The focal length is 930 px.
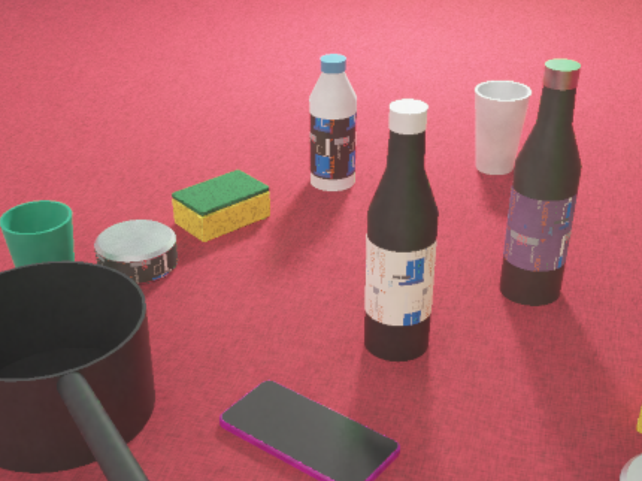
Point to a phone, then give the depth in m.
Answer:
(311, 436), 0.737 m

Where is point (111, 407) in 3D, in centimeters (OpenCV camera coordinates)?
(-16.4, 13.0, 71.0)

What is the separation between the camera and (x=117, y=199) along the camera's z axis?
1.12 meters

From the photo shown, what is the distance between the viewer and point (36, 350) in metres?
0.84

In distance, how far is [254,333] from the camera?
0.88m

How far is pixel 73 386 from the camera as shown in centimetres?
65.1

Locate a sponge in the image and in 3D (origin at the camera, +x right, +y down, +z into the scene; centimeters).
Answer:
[221, 205], at (-10.9, -3.8, 101.9)

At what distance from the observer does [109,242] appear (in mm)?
956

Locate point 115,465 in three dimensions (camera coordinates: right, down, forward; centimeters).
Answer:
(-12.5, 13.7, 55.2)

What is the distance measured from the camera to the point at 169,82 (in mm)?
1453

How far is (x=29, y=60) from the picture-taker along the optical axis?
61.07 inches

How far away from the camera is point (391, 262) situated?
78.5 centimetres
